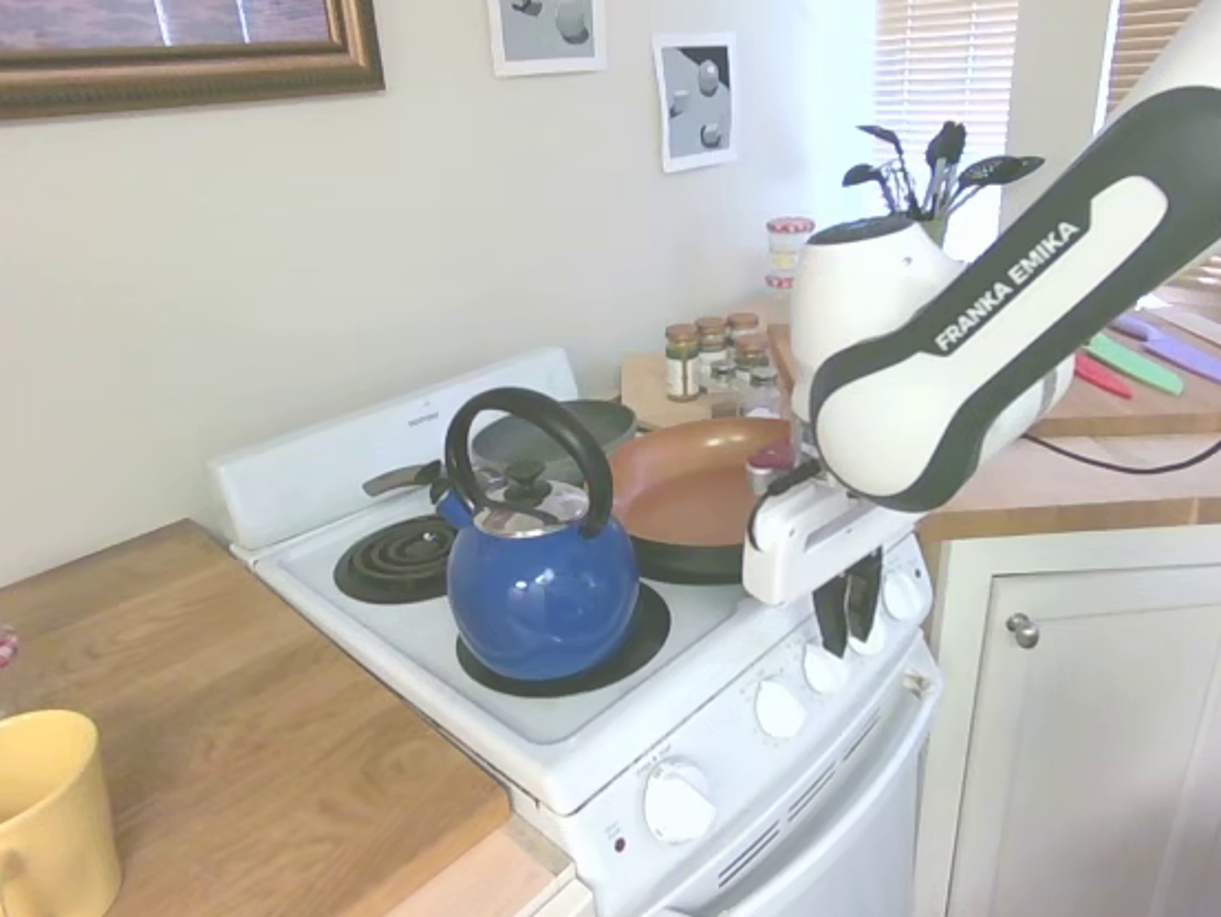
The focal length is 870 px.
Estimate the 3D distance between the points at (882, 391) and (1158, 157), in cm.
15.7
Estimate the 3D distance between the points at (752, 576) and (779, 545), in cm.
4.0
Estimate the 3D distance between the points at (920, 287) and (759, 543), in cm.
20.0
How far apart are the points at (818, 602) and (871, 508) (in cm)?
9.2
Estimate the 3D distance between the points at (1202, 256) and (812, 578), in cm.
33.5
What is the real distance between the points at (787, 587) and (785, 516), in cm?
5.6
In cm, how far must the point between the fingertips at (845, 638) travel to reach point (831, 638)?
2.7
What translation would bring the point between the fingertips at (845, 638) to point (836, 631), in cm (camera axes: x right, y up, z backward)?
-1.5, 1.3, 3.1
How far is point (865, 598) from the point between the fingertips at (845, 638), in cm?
4.3
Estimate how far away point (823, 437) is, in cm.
48.2
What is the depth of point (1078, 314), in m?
0.38
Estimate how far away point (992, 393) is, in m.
0.41
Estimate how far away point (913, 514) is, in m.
0.68
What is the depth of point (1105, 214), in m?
0.36
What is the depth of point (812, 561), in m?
0.62
